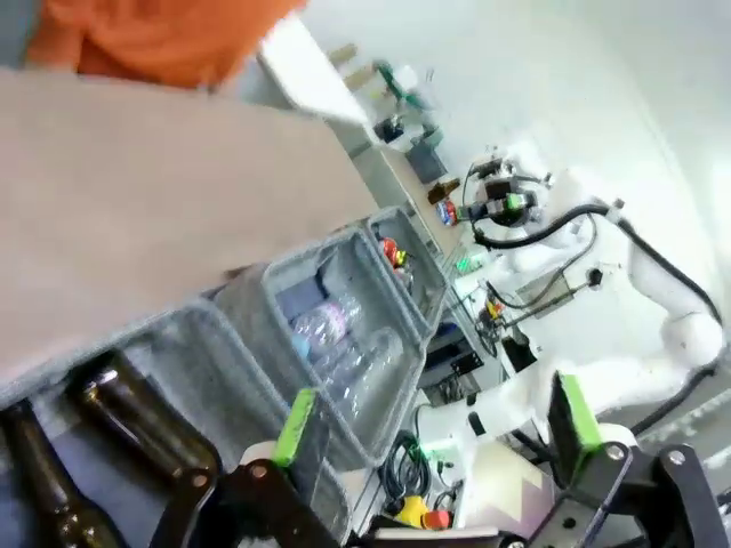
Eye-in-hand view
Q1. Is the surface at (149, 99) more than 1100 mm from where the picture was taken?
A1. No

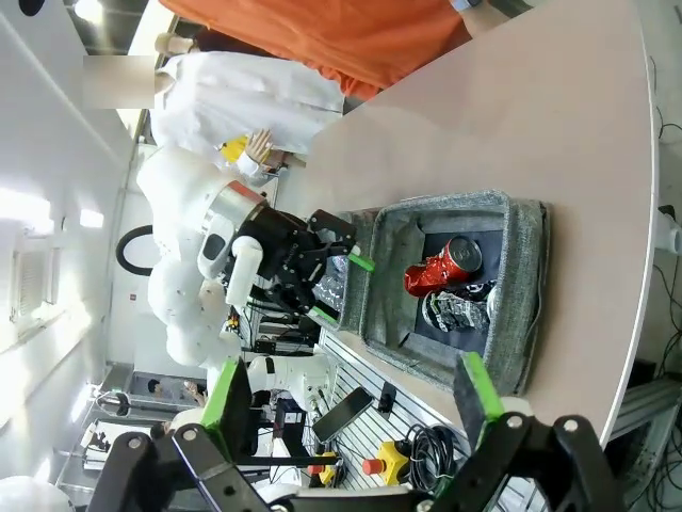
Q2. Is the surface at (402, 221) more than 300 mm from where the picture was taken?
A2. Yes

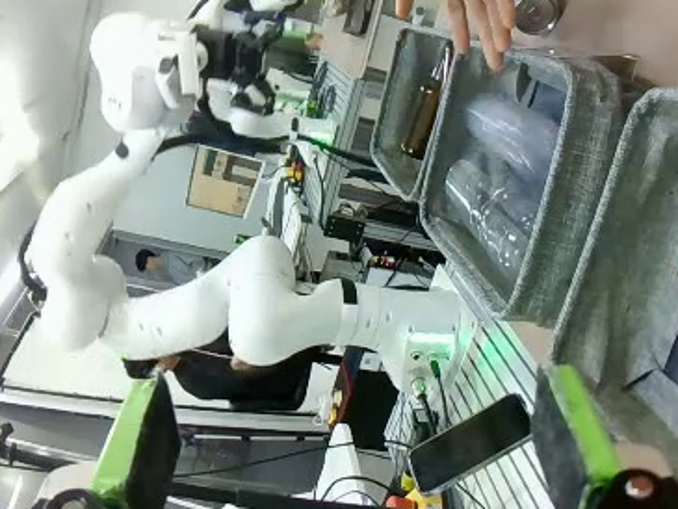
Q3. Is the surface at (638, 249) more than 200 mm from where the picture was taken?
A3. Yes

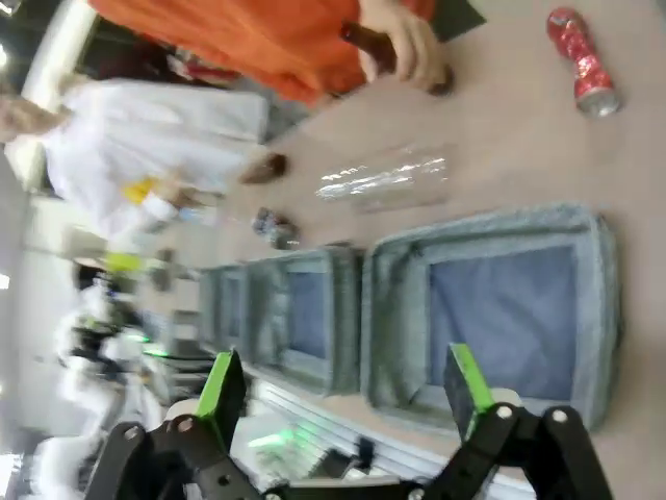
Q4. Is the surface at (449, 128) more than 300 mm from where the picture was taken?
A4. Yes

